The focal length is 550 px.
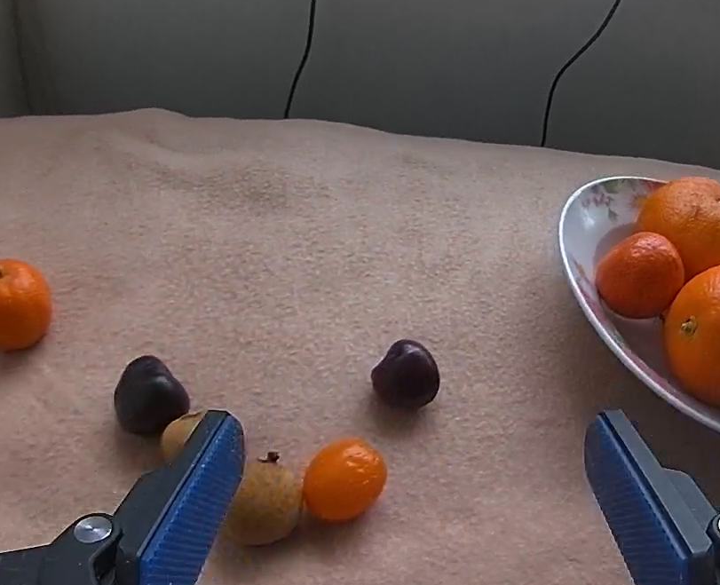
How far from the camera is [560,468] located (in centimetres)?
18.6

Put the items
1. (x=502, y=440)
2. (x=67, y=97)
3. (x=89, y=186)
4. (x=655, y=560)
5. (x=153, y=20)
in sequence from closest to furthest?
(x=655, y=560) < (x=502, y=440) < (x=89, y=186) < (x=153, y=20) < (x=67, y=97)

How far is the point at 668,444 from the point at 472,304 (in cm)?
10.7

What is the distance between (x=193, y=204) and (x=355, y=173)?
0.089 meters

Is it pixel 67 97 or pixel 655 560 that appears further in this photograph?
pixel 67 97

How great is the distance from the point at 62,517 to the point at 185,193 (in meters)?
0.169

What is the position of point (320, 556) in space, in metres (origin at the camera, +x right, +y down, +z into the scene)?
(-0.014, 0.081, 0.154)

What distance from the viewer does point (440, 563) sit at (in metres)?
0.156

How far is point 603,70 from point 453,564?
0.457 m

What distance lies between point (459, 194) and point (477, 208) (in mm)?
13

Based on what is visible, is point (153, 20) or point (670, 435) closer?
point (670, 435)

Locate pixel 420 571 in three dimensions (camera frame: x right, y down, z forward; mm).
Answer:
(17, 87, 153)

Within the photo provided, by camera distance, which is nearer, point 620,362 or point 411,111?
point 620,362

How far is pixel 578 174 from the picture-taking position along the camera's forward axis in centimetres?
33.6

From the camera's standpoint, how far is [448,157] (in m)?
0.321

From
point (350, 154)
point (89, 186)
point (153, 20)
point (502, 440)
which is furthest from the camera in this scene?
point (153, 20)

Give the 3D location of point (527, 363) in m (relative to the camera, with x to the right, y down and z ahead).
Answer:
(0.070, 0.030, 0.220)

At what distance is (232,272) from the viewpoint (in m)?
0.233

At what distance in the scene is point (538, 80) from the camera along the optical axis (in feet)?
1.473

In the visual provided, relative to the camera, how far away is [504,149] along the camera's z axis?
0.342m

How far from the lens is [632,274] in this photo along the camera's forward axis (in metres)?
0.208

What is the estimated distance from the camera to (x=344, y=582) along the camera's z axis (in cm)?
14.8

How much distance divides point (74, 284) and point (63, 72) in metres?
0.311
